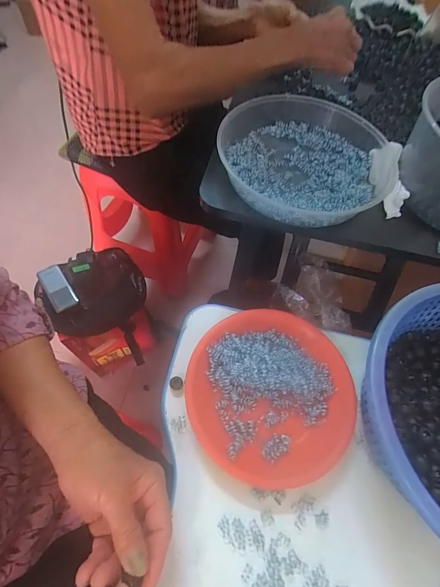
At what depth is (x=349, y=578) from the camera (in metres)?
0.296

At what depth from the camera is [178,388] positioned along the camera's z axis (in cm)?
36.7

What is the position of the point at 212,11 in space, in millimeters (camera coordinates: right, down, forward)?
(-16, -604, 652)

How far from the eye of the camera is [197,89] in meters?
0.404

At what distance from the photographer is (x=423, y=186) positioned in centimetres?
40.2

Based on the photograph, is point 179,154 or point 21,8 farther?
point 21,8

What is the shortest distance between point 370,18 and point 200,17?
38.2cm

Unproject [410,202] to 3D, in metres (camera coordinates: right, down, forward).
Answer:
(0.252, -0.120, 0.404)

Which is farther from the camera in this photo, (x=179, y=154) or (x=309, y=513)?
(x=179, y=154)

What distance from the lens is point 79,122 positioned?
0.624 metres

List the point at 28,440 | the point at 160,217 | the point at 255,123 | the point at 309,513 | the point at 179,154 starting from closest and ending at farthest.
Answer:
the point at 309,513
the point at 28,440
the point at 255,123
the point at 179,154
the point at 160,217

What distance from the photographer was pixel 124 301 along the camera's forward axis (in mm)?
779

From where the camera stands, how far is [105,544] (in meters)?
0.269

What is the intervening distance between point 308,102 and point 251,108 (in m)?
0.094

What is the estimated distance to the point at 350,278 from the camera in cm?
54.5

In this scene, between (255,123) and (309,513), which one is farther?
(255,123)

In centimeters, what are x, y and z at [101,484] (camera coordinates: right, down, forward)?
(-10.0, 16.1, 25.7)

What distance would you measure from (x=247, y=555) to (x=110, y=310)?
57.7cm

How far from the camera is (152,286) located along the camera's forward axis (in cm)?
109.3

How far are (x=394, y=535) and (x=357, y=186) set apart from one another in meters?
0.405

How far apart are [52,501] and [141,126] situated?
638mm

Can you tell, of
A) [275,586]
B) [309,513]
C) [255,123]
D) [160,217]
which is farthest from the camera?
[160,217]

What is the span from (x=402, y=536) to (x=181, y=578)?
0.755ft
